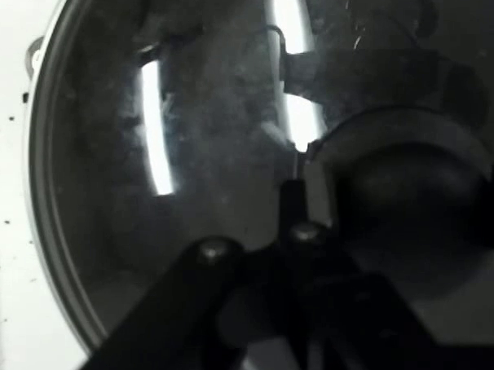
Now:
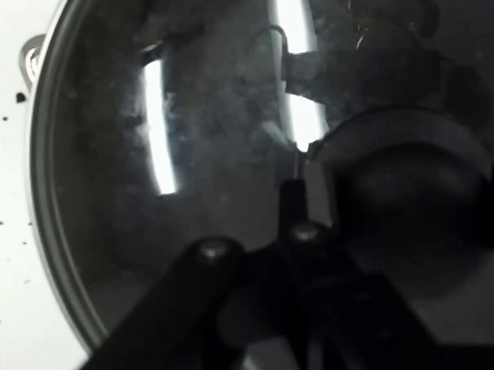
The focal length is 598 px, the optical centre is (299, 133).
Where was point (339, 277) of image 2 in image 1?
on the gripper
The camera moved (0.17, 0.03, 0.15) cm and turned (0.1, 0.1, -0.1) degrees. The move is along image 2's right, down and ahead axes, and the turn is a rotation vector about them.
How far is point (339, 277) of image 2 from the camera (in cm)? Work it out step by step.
In image 1: it moves with the camera, so can't triangulate
Depth by eye: about 10.4 cm
